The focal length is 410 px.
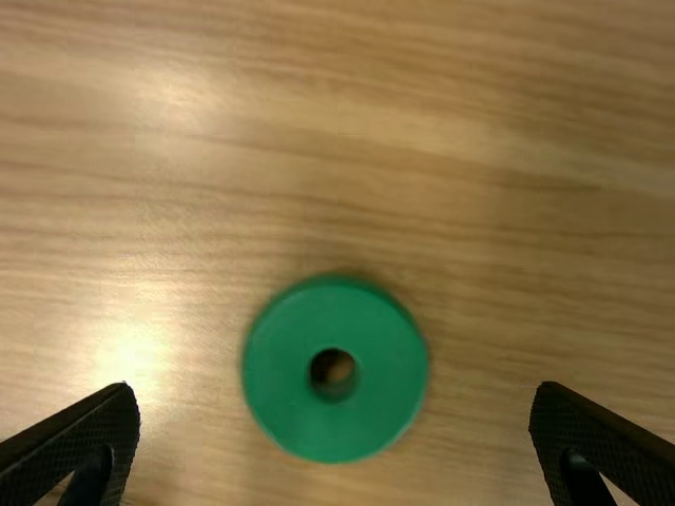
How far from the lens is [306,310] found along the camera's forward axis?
0.396 ft

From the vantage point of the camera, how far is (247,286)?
5.50 inches

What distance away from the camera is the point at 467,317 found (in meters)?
0.14

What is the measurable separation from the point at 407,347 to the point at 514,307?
0.05m

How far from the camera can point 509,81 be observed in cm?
14.2

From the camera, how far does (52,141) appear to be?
139mm

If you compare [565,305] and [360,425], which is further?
[565,305]

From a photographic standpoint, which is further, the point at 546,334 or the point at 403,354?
the point at 546,334

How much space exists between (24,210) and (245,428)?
10.6cm

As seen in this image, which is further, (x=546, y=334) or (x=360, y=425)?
(x=546, y=334)

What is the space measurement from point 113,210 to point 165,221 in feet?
0.06

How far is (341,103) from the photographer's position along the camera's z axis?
0.460 feet

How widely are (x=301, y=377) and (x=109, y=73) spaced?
0.12m

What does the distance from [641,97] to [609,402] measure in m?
0.11

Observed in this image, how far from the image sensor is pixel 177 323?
0.457ft

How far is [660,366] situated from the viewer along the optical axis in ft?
0.47

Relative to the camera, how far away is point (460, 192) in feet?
0.46

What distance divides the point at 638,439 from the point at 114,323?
0.14 m

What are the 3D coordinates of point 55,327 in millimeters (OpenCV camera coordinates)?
(-94, 25, 139)

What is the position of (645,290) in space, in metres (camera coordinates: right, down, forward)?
(0.111, 0.013, 0.142)

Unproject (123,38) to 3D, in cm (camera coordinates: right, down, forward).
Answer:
(-7.1, -7.5, 13.9)
